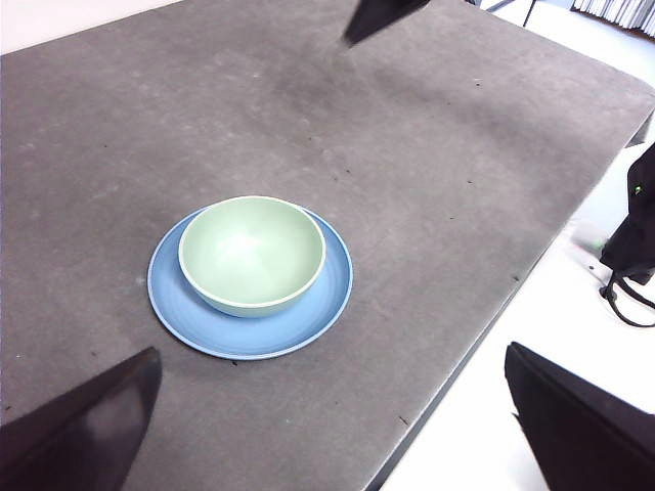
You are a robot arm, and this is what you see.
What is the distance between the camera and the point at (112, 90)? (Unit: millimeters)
674
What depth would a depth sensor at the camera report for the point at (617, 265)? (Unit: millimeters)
541
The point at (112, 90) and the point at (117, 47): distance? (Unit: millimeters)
124
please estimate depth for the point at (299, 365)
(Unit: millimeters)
432
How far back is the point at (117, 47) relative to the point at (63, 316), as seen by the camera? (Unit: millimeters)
312
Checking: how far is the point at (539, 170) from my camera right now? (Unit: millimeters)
667
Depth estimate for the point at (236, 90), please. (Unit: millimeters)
710
